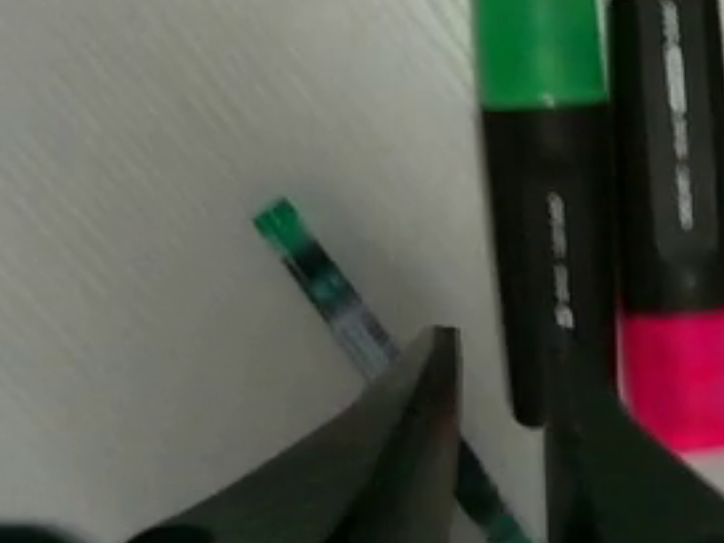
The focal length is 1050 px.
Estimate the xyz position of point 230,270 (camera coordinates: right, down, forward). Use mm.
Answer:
(-29, 0, 244)

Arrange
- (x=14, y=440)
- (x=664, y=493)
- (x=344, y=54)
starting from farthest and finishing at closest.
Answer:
(x=14, y=440) > (x=344, y=54) > (x=664, y=493)

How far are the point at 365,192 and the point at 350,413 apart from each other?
0.133 m

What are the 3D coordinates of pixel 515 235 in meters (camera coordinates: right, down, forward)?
(0.033, -0.008, 0.225)

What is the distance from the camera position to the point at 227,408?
25.0 centimetres

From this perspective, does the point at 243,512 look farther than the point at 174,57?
No

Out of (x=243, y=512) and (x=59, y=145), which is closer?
(x=243, y=512)

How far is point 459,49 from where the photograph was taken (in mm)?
232

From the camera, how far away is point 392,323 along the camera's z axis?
0.797ft

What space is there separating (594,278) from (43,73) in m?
0.128

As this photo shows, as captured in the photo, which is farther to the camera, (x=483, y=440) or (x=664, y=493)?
(x=483, y=440)

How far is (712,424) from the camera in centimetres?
22.5

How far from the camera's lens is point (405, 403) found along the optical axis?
112mm

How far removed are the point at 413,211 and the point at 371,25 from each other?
0.043 meters

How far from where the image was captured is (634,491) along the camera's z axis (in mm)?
86

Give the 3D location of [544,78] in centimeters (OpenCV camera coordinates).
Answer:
(3.8, -4.1, 21.6)

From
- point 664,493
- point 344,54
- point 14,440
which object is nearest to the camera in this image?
point 664,493

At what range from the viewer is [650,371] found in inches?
8.91

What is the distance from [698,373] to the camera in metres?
0.223

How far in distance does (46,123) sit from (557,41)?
11.3cm

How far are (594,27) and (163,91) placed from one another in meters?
0.096

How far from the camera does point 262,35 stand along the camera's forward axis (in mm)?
235

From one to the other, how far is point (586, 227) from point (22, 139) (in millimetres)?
125
